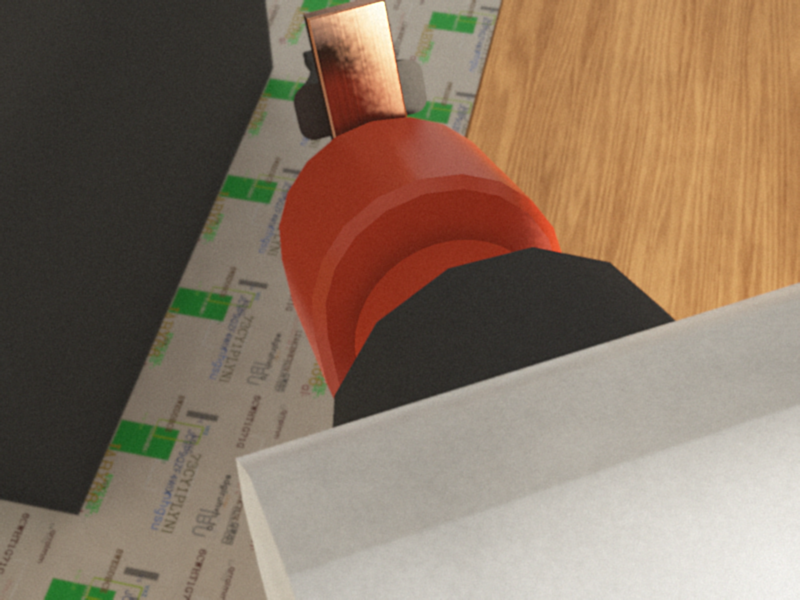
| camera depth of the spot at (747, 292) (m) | 0.545 |
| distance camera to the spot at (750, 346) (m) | 0.157 |
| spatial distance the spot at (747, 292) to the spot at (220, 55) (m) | 0.989 |
